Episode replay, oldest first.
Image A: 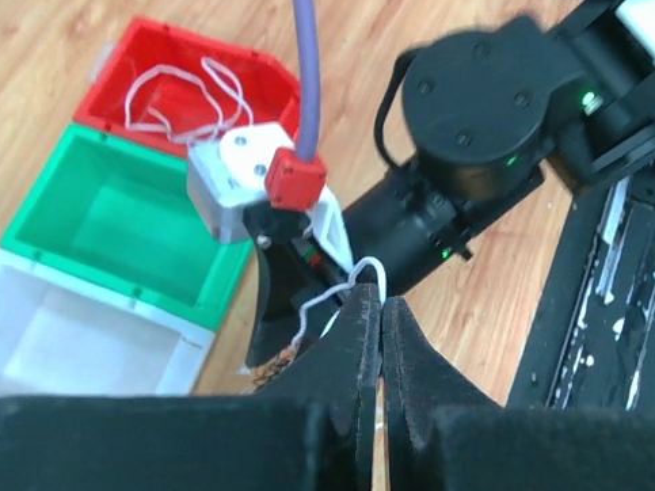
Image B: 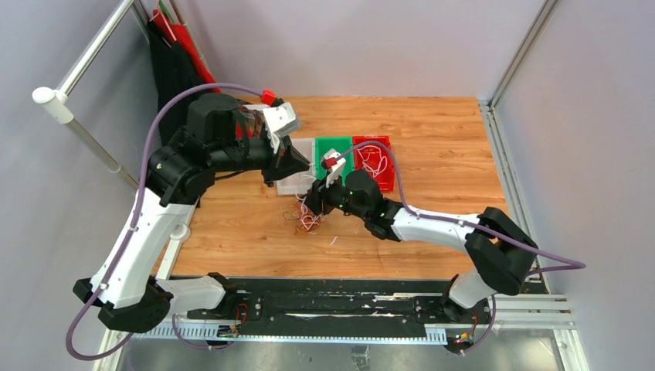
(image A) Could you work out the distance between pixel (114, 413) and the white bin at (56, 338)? I'd say 0.568 m.
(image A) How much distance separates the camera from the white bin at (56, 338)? Somewhere near 0.550 m.
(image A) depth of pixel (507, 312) I'd estimate 0.532 m.
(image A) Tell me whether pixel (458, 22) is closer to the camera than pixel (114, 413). no
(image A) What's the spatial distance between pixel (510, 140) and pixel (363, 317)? About 0.129 m, straight-line.
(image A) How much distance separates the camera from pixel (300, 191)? It's about 0.230 m away.
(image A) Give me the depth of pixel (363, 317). Pixel (363, 317) sits about 0.117 m away.
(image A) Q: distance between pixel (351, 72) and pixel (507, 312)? 0.295 m or so.
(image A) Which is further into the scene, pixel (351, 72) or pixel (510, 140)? pixel (351, 72)
